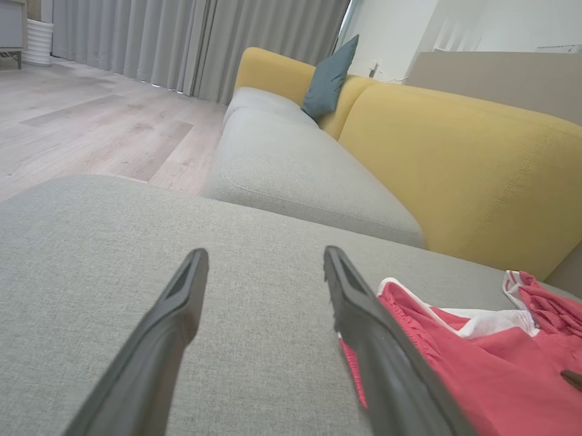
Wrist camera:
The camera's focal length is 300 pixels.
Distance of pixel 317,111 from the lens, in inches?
Approximately 76.7in.
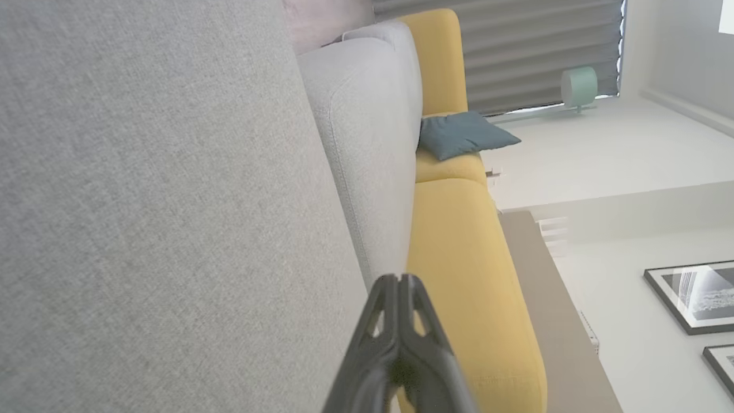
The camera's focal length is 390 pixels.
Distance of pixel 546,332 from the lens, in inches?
Approximately 48.1in.
